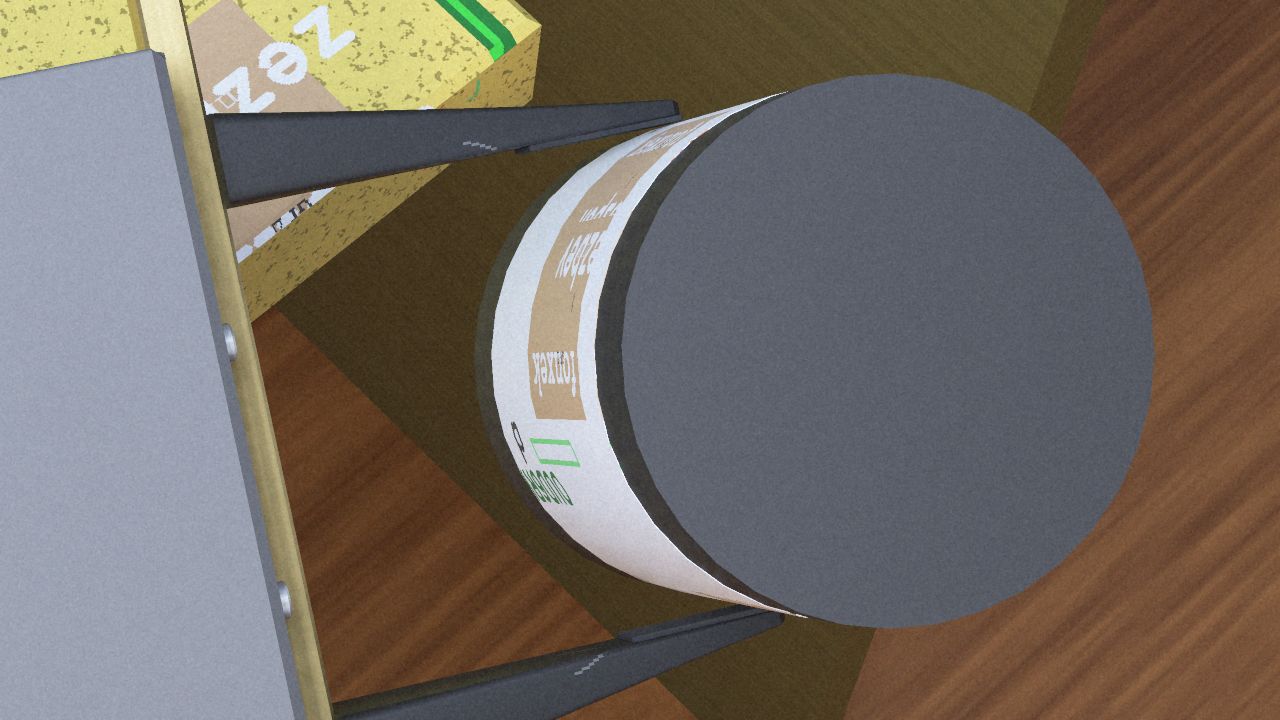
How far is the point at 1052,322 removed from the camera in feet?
1.549

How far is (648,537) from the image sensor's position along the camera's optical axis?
48.7cm

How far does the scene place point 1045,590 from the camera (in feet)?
4.711

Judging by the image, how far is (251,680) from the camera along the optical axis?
0.493 meters

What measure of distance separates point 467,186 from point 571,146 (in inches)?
3.42

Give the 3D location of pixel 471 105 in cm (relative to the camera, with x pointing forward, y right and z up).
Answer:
(70.0, -3.0, 4.6)

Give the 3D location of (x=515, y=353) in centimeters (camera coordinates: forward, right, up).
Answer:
(52.2, -1.7, 0.1)

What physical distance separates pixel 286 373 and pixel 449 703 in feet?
3.086

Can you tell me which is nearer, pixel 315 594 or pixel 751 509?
pixel 751 509

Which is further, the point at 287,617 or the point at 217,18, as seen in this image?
the point at 217,18

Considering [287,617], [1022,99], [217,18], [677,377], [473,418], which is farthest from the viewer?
[473,418]

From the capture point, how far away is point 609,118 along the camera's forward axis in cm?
52.4

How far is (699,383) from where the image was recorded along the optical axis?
1.516 feet

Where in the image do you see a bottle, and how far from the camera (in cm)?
(822,353), 46.5 cm

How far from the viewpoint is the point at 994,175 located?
18.53 inches

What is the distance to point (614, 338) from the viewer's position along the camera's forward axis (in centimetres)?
46.4

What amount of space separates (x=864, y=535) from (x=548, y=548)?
941 millimetres

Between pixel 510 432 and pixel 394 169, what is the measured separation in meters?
0.043
